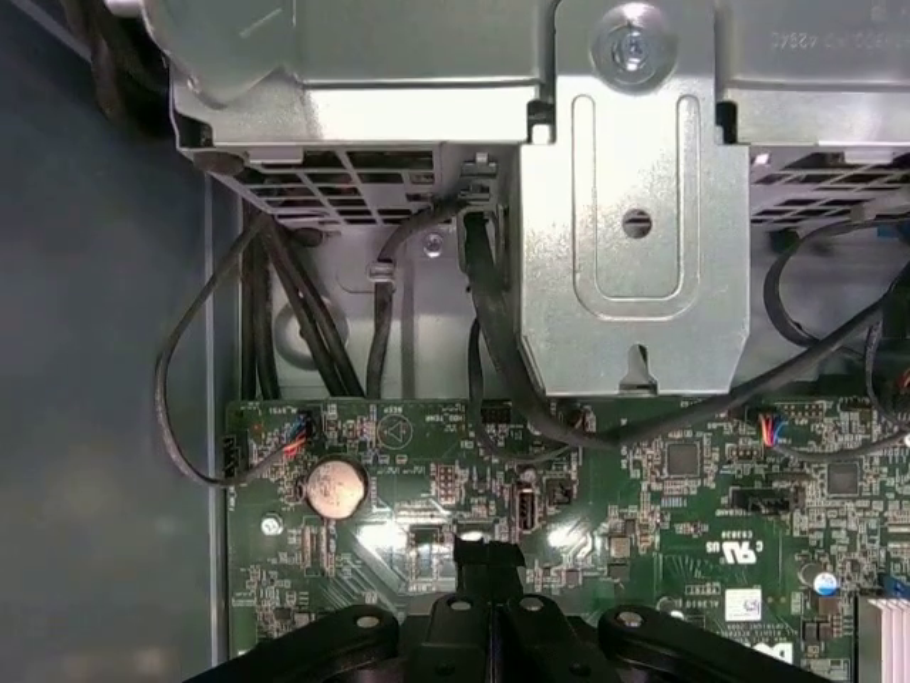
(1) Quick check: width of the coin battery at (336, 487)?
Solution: Close to 2.2 cm.
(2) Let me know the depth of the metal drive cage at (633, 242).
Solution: Depth: 11.8 cm.
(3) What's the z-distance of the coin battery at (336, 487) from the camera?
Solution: Approximately 19.5 cm.
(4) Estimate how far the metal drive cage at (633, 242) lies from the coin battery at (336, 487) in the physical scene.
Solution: Looks like 13.0 cm.
